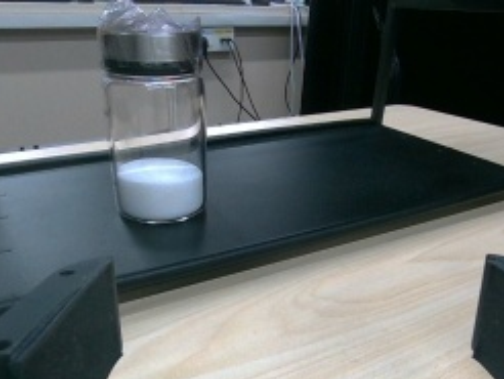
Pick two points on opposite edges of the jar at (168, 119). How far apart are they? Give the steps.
Actual size ≈ 5.3 cm
Opposite edges: (110, 123), (204, 118)
Size in pixels = sqrt((204 - 110)^2 + (123 - 118)^2) = 94 px
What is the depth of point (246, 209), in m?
0.295
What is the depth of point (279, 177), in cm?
34.9
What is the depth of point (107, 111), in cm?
24.9
